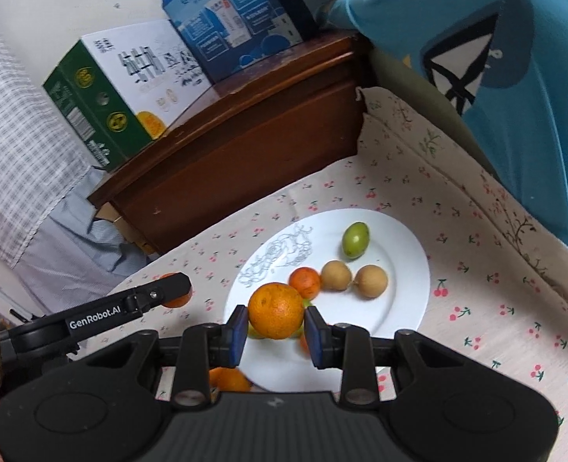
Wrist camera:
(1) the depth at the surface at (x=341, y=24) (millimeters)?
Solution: Somewhere near 344 mm.
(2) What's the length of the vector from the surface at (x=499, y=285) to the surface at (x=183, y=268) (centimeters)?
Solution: It comes to 40 cm.
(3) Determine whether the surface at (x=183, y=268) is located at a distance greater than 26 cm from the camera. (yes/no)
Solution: Yes
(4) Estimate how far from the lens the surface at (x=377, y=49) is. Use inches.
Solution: It's 11 in away.
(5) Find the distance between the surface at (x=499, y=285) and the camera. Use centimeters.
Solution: Looks like 19 cm.
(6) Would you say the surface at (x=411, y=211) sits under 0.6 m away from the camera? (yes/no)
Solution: Yes
